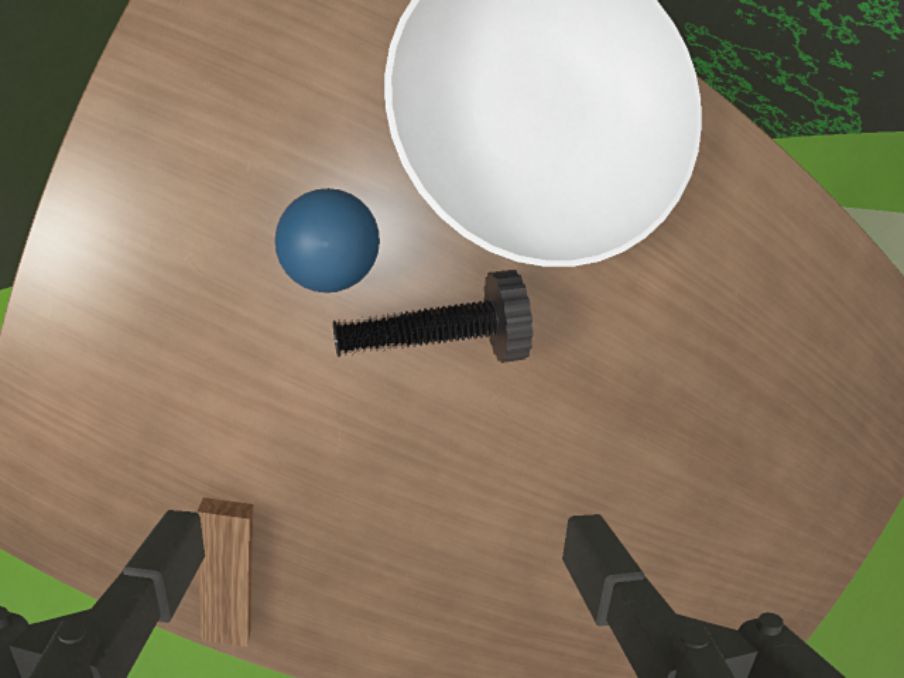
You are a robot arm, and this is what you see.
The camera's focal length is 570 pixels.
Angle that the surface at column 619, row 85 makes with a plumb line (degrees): 59°
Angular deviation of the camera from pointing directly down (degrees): 17°
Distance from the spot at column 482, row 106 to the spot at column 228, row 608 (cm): 34.1 cm
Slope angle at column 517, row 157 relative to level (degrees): 0°
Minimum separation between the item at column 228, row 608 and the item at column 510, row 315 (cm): 11.5 cm
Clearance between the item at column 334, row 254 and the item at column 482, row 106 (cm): 2.6 cm
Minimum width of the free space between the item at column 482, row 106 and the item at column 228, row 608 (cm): 20.2 cm
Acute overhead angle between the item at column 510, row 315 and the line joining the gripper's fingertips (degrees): 8°
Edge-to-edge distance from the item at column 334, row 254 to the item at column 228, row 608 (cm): 14.2 cm
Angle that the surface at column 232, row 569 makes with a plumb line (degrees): 90°
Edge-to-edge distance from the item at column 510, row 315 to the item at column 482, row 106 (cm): 1.0 cm
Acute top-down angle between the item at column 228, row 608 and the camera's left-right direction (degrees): 81°
